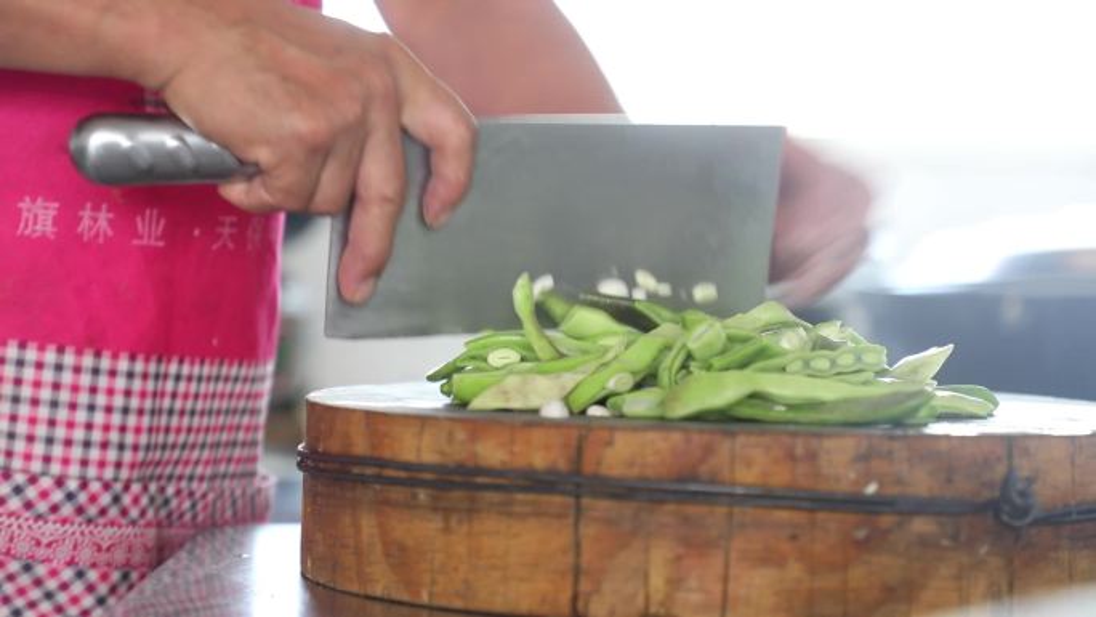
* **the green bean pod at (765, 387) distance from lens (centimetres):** 95.1
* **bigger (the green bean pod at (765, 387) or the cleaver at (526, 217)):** cleaver
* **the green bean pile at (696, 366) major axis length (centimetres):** 22.8
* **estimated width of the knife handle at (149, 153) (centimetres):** 3.0
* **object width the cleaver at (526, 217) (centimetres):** 9.5
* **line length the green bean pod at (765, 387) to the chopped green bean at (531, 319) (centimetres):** 13.6
